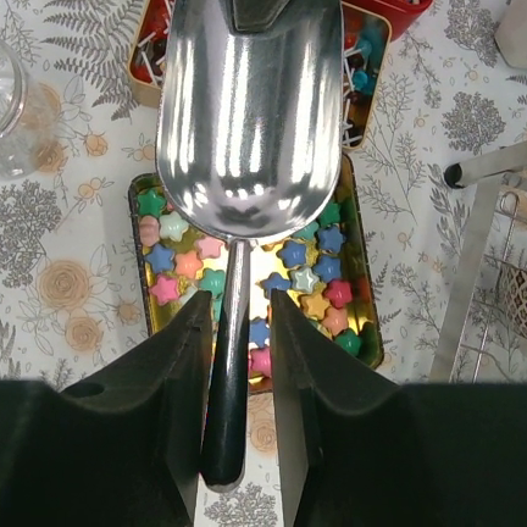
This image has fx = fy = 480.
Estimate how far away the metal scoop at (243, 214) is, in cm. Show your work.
True size ≈ 13.4 cm
Edge pixels: (223, 490), (257, 34)
Size in the image = √((257 - 223)² + (490 - 34)²) = 457 px
Distance = focal length × true size / size in the image = 480 × 13.4 / 457 = 14.1 cm
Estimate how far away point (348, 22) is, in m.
0.407
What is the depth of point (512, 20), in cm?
41.9
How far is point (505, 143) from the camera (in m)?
0.447
